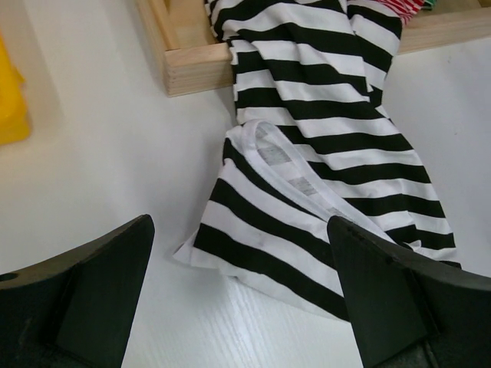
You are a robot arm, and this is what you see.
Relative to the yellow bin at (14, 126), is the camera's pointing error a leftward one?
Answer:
no
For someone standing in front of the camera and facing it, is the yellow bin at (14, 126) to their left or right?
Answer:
right
